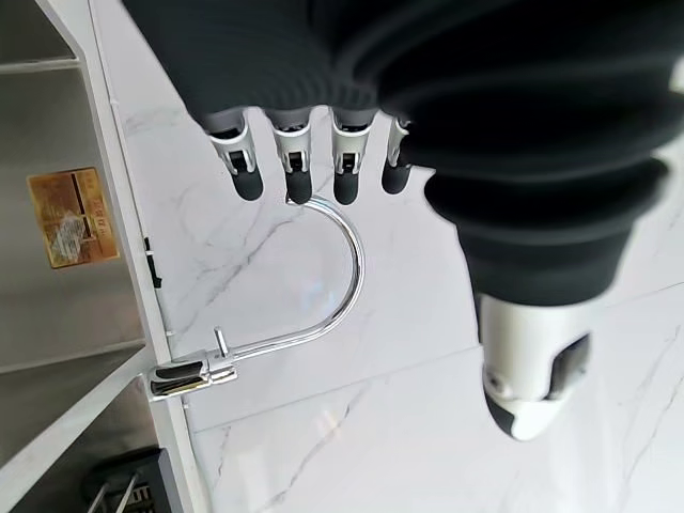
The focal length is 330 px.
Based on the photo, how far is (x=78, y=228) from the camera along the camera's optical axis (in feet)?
1.299

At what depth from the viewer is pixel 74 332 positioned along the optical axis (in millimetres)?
396

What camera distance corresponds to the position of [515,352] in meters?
0.068

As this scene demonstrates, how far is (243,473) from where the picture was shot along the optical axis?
0.568m

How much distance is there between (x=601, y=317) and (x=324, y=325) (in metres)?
0.687

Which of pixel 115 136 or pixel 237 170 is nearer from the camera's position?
pixel 237 170

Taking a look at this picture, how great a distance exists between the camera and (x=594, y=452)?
793 mm

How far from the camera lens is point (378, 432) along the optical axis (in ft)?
2.101

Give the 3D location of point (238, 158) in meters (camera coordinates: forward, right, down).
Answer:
(0.137, -0.045, -0.048)

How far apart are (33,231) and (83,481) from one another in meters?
0.285

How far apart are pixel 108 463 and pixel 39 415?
0.641 ft

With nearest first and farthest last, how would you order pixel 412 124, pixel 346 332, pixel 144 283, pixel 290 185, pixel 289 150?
1. pixel 412 124
2. pixel 289 150
3. pixel 290 185
4. pixel 144 283
5. pixel 346 332

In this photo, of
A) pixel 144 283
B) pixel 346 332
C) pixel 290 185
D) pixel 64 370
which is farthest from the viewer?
pixel 346 332

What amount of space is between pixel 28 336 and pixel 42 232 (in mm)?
121

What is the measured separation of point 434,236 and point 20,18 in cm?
63.0

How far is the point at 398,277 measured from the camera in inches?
25.36

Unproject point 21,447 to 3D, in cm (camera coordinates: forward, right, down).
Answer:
(18.1, -18.0, 9.5)

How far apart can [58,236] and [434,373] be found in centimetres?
63.4

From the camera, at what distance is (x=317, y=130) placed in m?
0.592

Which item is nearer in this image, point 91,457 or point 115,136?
point 91,457

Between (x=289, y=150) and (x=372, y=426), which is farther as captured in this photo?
(x=372, y=426)

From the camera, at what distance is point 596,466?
79.6cm

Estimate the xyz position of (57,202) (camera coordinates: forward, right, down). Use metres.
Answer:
(0.389, -0.341, -0.085)
